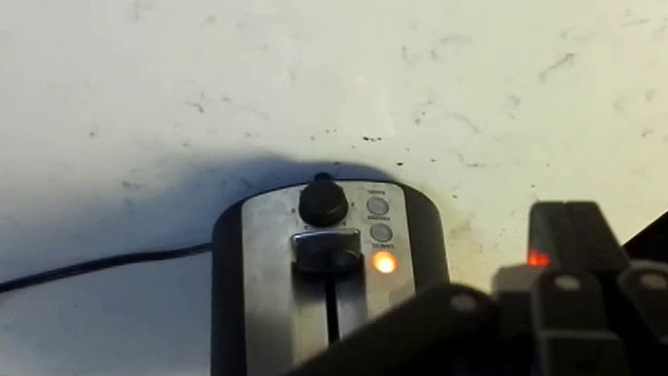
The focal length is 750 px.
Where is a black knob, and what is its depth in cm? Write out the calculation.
Pixel: (323, 204)
Edge pixels: (305, 186), (340, 221)
Apparent size = √((340 - 305)² + (221 - 186)²) = 49 px
True size ≈ 2.9 cm
Distance = focal length × true size / apparent size = 750 × 2.9 / 49 = 44.4 cm
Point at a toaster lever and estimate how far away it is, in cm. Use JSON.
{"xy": [328, 255], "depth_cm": 42.8}
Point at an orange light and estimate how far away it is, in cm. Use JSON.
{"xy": [384, 262], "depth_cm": 42.8}
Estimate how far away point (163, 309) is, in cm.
57.1
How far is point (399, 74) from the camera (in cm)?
42.6
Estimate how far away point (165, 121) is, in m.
0.42
